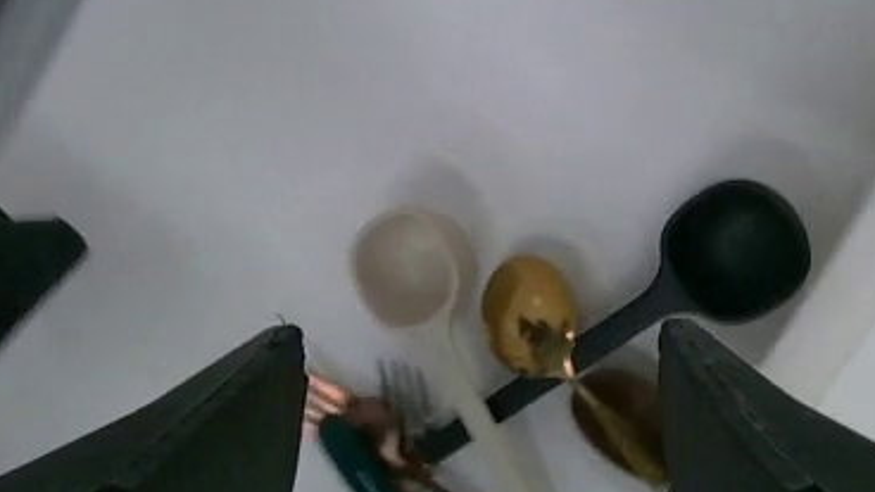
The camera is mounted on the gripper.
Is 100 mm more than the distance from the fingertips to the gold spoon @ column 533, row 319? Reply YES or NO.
NO
